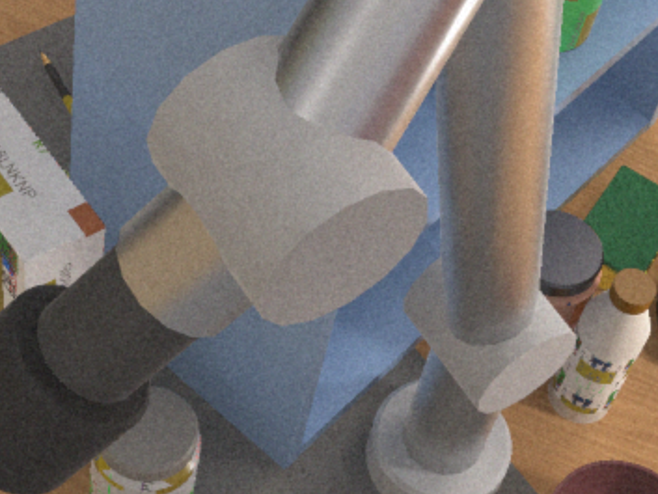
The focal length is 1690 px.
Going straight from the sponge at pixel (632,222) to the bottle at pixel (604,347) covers 18.5 cm.
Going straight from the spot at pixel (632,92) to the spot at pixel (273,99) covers 83.0 cm.
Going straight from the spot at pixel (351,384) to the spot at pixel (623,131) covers 34.9 cm.
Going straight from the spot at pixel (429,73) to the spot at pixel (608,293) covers 55.5 cm.
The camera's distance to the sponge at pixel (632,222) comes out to 132.4 cm.
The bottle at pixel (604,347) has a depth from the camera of 116.9 cm.
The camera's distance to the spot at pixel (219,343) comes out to 115.3 cm.
